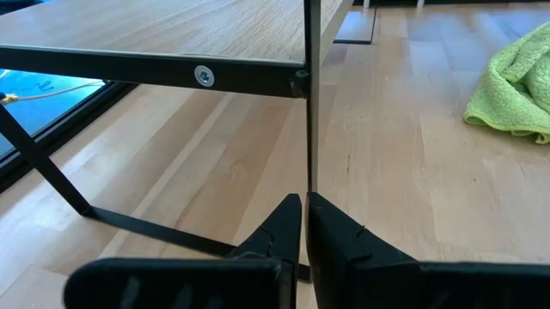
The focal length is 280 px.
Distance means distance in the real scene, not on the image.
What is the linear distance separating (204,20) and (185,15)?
1.4 cm

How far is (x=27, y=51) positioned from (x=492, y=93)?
357mm

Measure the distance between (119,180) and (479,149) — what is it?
13.26 inches

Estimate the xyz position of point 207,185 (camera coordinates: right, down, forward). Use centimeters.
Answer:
(-6.3, 2.6, 25.0)

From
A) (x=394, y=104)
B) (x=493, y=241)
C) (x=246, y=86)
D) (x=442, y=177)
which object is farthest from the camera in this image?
(x=394, y=104)

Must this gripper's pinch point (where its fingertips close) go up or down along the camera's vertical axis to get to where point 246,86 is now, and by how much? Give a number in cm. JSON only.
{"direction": "up", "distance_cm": 4.5}

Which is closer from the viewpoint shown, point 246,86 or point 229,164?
point 246,86

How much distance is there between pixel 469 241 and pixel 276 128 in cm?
19.8

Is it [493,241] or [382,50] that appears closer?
[493,241]

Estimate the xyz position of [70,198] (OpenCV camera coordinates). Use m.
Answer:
(-0.174, 0.035, 0.231)

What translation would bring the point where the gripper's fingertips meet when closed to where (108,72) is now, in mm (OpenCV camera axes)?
(-80, -54, 5)

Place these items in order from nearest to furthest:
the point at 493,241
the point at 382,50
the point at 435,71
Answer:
the point at 493,241 → the point at 435,71 → the point at 382,50

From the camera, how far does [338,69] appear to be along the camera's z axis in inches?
15.49

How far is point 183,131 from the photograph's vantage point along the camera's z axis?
315 millimetres

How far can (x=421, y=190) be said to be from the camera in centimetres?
22.4

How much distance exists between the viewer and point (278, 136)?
29.4 cm

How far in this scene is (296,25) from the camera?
0.115m

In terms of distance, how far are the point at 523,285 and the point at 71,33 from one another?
17.6cm

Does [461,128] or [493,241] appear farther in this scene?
[461,128]

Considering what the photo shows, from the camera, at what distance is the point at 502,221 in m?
0.197

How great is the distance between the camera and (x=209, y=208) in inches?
9.10

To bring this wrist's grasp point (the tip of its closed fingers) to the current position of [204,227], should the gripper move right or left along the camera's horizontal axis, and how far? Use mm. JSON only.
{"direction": "left", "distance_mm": 67}

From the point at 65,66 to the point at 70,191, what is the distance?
154 mm

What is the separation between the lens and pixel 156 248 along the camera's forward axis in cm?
20.7

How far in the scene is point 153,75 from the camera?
11.0 cm

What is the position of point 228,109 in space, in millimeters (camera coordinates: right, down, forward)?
(-60, -59, 342)

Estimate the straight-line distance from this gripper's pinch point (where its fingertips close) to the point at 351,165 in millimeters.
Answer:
155
